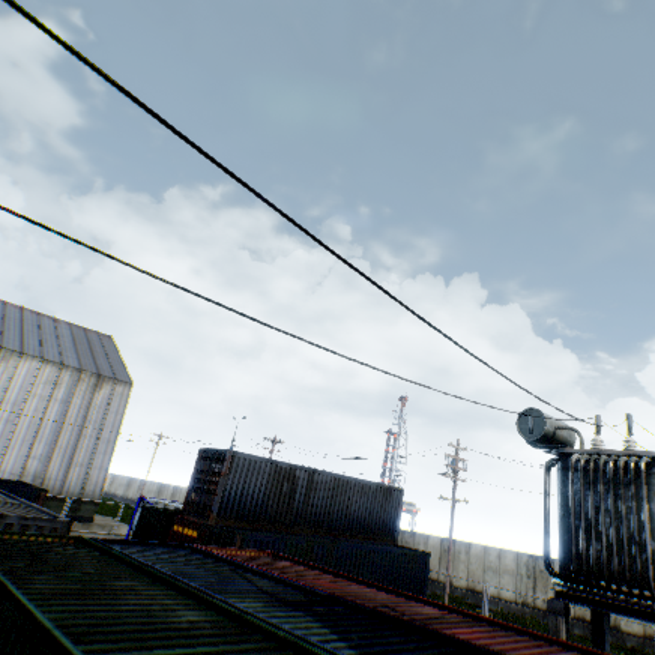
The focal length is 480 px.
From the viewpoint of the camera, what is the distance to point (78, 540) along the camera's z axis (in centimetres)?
1178

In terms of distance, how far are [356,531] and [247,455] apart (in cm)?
816

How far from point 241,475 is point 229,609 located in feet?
52.4

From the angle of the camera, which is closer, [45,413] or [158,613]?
[158,613]

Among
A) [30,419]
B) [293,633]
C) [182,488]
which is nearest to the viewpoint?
[293,633]

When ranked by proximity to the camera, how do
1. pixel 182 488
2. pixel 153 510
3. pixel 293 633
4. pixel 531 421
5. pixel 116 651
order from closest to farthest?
pixel 116 651
pixel 293 633
pixel 531 421
pixel 153 510
pixel 182 488

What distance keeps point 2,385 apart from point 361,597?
37546mm

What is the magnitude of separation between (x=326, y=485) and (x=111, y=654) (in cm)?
2134

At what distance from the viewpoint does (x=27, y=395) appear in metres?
39.6

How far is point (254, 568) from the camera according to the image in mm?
11139

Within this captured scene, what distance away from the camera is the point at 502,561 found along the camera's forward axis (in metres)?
32.1

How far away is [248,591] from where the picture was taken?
9172 mm

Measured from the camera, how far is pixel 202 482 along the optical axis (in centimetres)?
2319

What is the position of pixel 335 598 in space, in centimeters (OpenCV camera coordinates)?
(23, 485, 916)

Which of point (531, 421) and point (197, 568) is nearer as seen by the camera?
point (197, 568)

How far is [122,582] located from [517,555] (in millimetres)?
29912

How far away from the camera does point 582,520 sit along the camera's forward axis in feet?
32.6

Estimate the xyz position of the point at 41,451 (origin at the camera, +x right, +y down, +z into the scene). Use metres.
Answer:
(-20.81, 8.94, 39.16)

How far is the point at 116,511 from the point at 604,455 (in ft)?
200

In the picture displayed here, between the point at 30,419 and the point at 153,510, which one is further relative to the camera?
the point at 30,419

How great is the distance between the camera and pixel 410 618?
29.4ft

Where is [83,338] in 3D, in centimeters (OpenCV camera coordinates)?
(-2349, 83, 5040)

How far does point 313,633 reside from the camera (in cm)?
700
